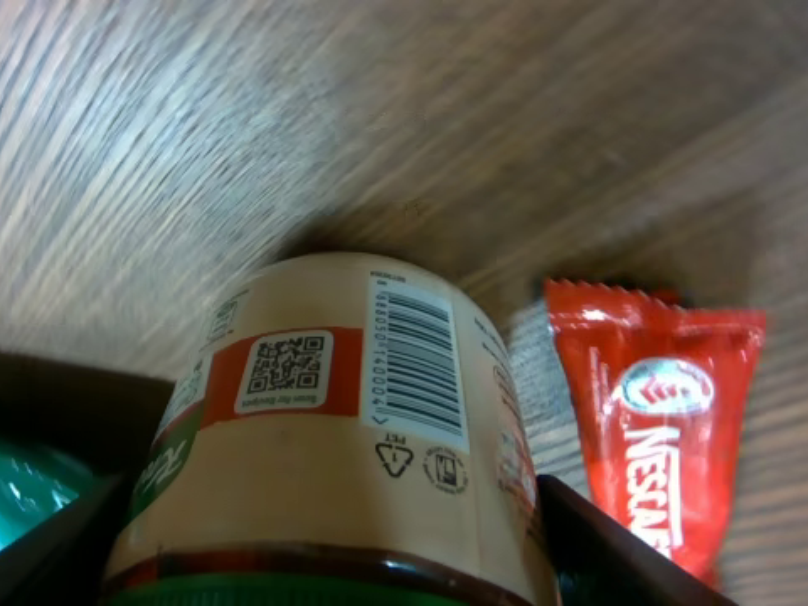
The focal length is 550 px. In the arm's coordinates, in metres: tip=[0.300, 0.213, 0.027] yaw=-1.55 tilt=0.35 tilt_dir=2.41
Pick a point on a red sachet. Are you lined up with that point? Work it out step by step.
Red sachet: at (659, 359)
Going straight down, the gripper lands at: (372, 347)
Offset right in the image ≈ 0.053 m
Offset up in the image ≈ 0.018 m, ignoring height (the point only appears below the landing spot because of the viewpoint)
Image right, in the arm's axes = (cos(yaw), sin(yaw)) = (cos(-1.55), sin(-1.55)) = (0.021, -1.000)
Image up, in the arm's axes = (-sin(yaw), cos(yaw)) = (1.000, 0.021)
Move = offset right × image right + offset up × image up = 0.053 × (0.021, -1.000) + 0.018 × (1.000, 0.021) = (0.019, -0.053) m
New position = tip + move = (0.300, 0.213) + (0.019, -0.053) = (0.319, 0.160) m
Length of the move = √(0.019² + (-0.053)²) = 0.056 m
Lined up (within 0.02 m)? 0.056 ≥ 0.02, so no
